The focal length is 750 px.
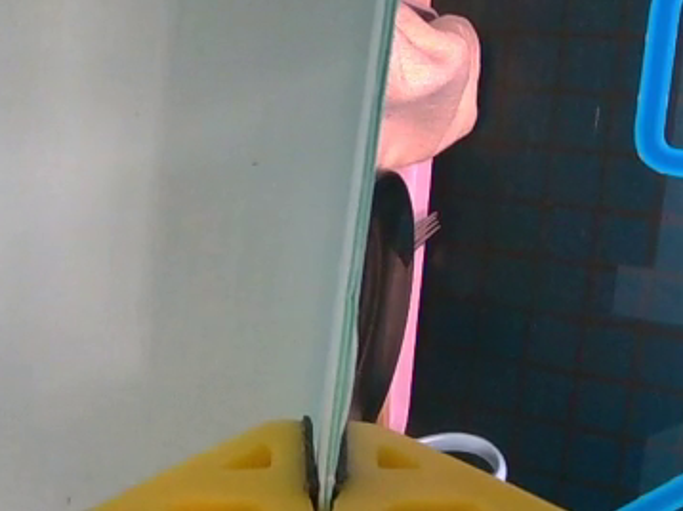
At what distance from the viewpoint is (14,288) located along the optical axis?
0.557ft

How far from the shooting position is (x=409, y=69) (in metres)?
0.311

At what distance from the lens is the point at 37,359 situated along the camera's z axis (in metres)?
0.172

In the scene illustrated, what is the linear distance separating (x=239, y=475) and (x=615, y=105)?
0.461 m

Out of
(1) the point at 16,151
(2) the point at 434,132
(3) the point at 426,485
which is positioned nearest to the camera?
(3) the point at 426,485

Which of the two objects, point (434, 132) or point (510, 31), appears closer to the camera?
point (434, 132)

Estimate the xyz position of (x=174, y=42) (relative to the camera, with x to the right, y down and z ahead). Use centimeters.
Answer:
(-3.5, -4.4, 15.1)

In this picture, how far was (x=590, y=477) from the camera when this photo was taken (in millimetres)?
530

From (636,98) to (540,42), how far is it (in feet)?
0.231

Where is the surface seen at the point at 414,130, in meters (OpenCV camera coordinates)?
(0.039, -0.067, 0.398)

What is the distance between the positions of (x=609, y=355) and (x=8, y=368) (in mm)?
426

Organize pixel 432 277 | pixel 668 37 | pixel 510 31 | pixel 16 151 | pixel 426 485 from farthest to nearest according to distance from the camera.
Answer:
pixel 432 277 → pixel 510 31 → pixel 668 37 → pixel 16 151 → pixel 426 485

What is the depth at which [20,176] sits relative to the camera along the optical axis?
6.54 inches

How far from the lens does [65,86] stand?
0.160m

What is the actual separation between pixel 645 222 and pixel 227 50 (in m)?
0.406

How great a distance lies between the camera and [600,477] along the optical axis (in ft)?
1.731

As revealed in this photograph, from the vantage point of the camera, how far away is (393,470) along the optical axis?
0.080 m

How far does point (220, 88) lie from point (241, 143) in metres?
0.012

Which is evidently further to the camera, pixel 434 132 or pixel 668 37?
pixel 668 37

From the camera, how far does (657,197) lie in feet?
1.588

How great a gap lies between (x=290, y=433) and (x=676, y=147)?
0.453m

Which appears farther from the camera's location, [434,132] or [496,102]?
[496,102]

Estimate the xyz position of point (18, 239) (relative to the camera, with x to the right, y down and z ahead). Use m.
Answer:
(-0.074, -0.004, 0.168)
